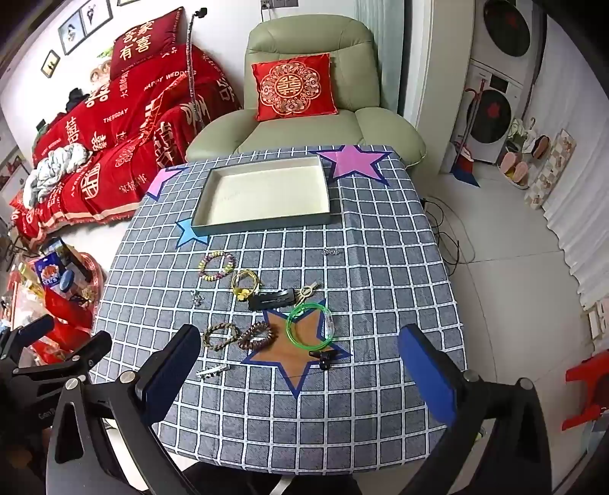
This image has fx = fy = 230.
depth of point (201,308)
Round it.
Roughly 15 in.
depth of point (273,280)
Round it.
Roughly 16 in.
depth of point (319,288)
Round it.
Roughly 15 in.
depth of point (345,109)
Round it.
Roughly 41 in.
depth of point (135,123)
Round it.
Roughly 47 in.
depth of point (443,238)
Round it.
Roughly 43 in.
